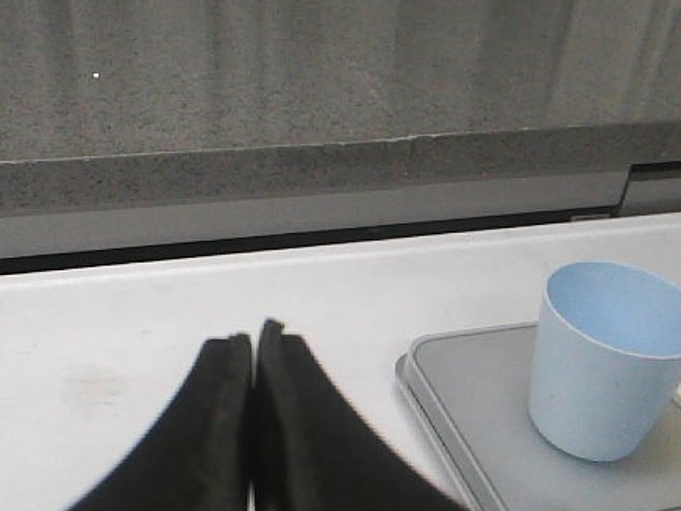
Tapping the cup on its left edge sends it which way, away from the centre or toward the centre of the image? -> away from the centre
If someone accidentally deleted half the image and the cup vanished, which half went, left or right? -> right
